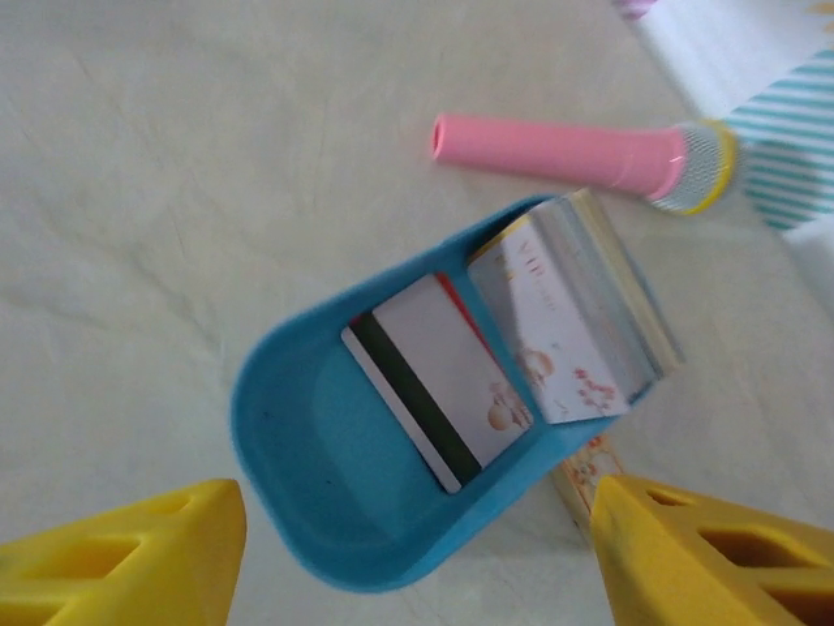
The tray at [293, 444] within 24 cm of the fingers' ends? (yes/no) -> yes
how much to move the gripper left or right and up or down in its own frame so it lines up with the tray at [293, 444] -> left: 5.1 cm, then down: 7.0 cm
